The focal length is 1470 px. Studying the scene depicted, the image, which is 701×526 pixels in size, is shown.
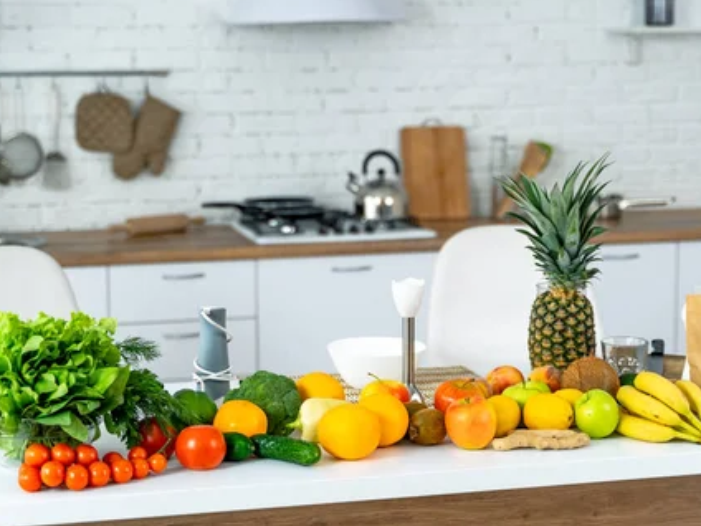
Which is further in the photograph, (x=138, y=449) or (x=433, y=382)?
(x=433, y=382)

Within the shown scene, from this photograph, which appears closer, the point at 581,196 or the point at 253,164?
the point at 581,196

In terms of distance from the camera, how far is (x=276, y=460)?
2.57 metres

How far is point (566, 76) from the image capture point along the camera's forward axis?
5718 mm

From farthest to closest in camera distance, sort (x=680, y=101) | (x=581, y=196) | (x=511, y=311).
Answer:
(x=680, y=101) → (x=511, y=311) → (x=581, y=196)

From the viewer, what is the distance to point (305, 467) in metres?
2.53

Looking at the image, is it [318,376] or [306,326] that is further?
[306,326]

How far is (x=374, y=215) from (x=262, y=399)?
8.62 ft

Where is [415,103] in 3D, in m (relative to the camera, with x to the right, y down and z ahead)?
(0.25, -0.61, 5.59)

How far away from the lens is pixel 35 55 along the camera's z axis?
17.3 ft

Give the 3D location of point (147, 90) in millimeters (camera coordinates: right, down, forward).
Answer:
(-743, -634, 5381)

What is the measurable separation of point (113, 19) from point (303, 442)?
311cm

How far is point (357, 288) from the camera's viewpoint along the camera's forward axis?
4.97 metres

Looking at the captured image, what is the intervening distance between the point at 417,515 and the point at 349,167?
3068mm

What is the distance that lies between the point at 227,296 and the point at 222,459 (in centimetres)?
237

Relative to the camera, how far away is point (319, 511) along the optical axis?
101 inches

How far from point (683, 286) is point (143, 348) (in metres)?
3.08

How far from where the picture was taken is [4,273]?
12.7 feet

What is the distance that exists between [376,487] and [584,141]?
11.5 feet

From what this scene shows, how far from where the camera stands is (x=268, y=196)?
18.1ft

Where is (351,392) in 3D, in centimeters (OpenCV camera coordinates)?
(0, 27, 310)

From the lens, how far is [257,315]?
4900 mm

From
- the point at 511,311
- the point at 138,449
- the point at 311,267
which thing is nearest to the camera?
the point at 138,449
